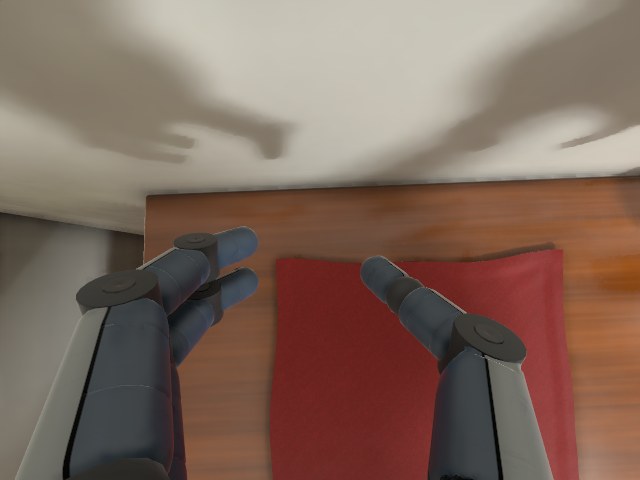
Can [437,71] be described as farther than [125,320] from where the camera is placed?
Yes

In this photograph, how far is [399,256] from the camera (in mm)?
276

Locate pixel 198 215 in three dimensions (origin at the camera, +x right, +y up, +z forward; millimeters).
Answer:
(-142, 29, 281)

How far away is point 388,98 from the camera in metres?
0.135

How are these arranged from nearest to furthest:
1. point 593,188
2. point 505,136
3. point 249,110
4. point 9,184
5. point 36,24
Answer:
point 36,24 → point 249,110 → point 505,136 → point 9,184 → point 593,188

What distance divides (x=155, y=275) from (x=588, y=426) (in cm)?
43.1

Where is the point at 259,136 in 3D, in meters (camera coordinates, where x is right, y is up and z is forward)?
(-0.042, 0.073, 0.169)

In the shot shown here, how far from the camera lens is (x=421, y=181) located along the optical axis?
0.281 meters

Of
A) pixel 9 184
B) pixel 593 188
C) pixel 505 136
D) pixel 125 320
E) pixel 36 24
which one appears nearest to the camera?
pixel 125 320

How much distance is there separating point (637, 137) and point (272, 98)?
0.289 m

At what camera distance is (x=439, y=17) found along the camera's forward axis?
0.298ft

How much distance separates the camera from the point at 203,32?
93 mm

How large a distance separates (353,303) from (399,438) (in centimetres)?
14.7

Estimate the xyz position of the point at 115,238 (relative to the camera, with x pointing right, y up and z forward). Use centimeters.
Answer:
(-44.7, 0.3, 52.6)

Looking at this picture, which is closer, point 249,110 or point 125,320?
point 125,320

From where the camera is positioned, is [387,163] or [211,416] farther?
[211,416]

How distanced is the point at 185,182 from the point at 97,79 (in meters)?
0.145

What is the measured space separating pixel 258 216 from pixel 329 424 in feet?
0.784

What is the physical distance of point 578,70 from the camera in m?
0.120

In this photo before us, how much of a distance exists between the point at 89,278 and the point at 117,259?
0.073 m

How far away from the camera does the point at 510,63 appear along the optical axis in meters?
0.114

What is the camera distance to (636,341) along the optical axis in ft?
0.878

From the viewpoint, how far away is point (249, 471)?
254 millimetres
